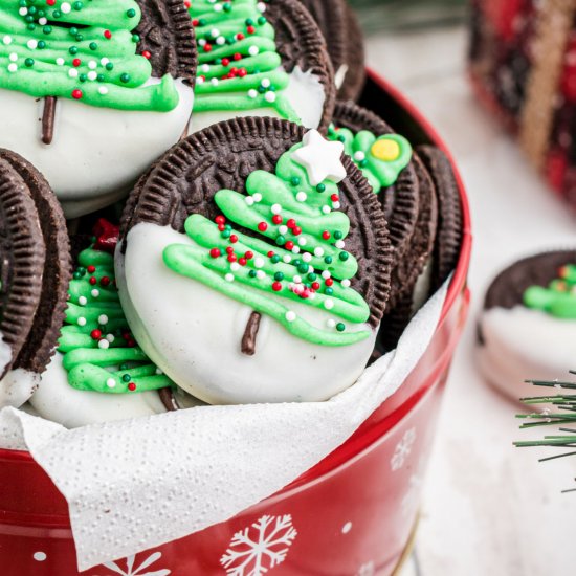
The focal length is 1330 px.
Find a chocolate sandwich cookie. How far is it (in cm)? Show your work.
Location: (255, 264)
Edges: (227, 122), (282, 400)
Apparent size = √((282 - 227)² + (400 - 122)²) = 283 px
Actual size ≈ 4.6 cm
Distance from the camera = focal length × actual size / apparent size = 1330 × 4.6 / 283 = 21.6 cm
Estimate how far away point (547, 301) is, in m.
0.31
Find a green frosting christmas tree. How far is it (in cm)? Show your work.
Location: (283, 246)
Edges: (253, 173), (325, 345)
Apparent size = √((325 - 253)² + (345 - 173)²) = 186 px
Actual size ≈ 3.0 cm
Distance from the camera = focal length × actual size / apparent size = 1330 × 3.0 / 186 = 21.5 cm
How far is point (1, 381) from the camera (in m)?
0.21
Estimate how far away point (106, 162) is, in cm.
22.1
